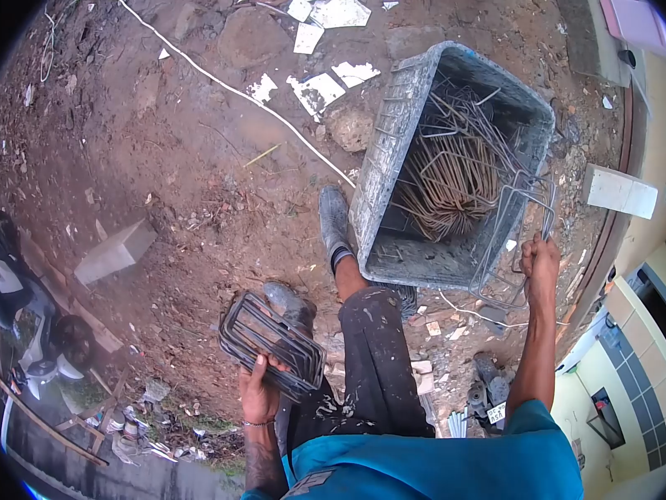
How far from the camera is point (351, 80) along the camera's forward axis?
66.7cm

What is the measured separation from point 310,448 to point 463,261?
74.0cm

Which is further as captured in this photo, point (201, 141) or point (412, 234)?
point (412, 234)

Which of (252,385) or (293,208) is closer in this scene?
(252,385)

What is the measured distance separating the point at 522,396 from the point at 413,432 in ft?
0.694

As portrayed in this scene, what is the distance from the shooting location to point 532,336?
0.974 feet

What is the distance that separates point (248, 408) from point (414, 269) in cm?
57.1

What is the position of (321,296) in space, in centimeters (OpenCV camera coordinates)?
(-5.5, 21.3, 115.8)

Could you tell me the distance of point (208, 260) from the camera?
104.5cm

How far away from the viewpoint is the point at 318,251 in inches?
40.34

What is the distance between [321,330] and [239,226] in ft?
2.259

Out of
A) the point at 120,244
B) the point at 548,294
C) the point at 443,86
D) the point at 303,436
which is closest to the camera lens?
the point at 548,294

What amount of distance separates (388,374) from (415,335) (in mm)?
1062

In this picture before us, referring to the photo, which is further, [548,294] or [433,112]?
[433,112]

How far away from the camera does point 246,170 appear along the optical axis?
0.832m

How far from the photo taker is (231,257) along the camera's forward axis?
1038 mm

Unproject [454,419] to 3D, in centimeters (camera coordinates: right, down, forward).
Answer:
(158.9, 227.1, 259.1)

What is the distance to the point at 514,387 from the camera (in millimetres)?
298

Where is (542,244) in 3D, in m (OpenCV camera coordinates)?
(0.324, -0.010, 0.301)

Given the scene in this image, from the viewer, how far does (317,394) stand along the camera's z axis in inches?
20.02

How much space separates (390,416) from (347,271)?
0.419m

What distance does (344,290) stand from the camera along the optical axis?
0.680 metres

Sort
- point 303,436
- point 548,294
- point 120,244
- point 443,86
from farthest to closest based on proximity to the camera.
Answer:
point 120,244 > point 443,86 > point 303,436 > point 548,294
